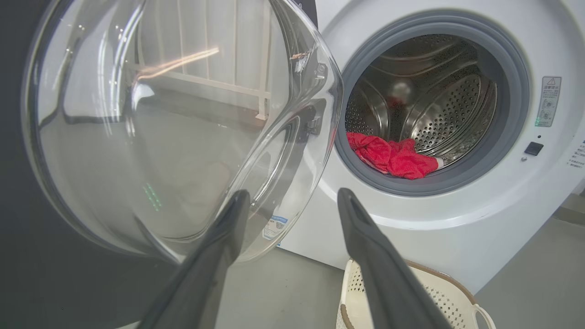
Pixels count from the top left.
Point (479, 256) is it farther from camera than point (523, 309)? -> no
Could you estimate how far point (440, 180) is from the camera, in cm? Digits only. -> 45.3
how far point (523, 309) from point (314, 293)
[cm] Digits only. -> 61.3
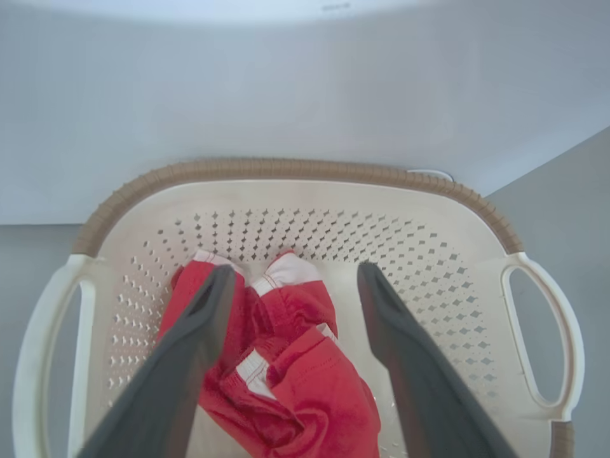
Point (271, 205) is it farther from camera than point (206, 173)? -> yes
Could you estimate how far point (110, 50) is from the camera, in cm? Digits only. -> 10.3
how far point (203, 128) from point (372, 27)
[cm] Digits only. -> 8.6
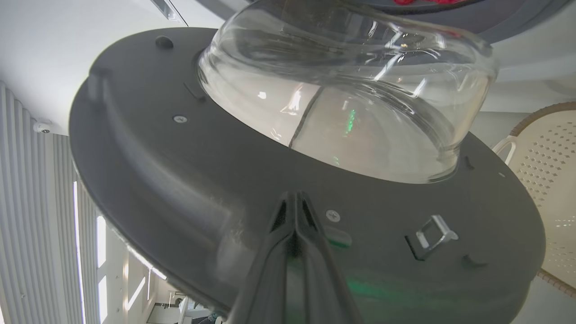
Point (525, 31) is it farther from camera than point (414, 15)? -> no
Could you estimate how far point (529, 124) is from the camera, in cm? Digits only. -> 45.9
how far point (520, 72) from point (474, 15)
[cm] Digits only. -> 10.2
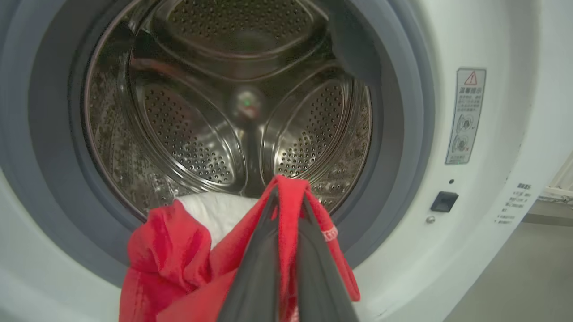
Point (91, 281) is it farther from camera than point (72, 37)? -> yes
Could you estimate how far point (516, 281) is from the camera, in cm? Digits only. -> 77.1
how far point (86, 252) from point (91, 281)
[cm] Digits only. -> 3.5
